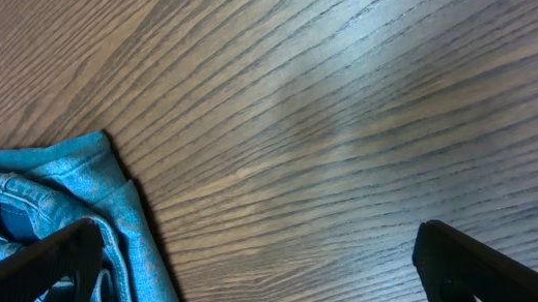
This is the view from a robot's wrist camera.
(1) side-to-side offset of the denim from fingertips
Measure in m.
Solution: left by 0.185
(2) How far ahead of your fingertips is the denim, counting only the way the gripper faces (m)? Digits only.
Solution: 0.126
